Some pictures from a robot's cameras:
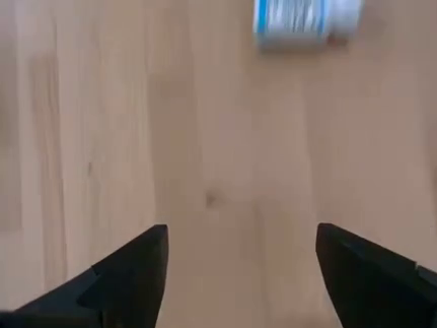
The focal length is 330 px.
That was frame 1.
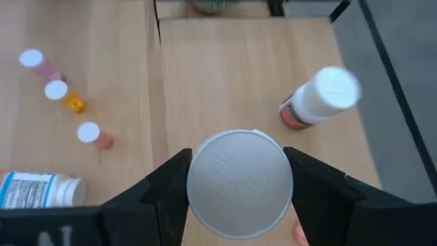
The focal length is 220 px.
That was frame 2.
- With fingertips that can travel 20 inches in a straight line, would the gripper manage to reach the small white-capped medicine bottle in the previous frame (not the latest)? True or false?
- True
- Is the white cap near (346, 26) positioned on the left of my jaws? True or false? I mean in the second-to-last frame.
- False
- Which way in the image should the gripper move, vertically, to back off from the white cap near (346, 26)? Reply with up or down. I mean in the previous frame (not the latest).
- Down
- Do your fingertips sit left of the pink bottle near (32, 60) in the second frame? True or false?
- False
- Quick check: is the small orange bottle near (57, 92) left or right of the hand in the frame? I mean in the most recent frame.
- Left
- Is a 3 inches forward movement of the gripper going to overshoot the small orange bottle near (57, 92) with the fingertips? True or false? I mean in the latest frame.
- False
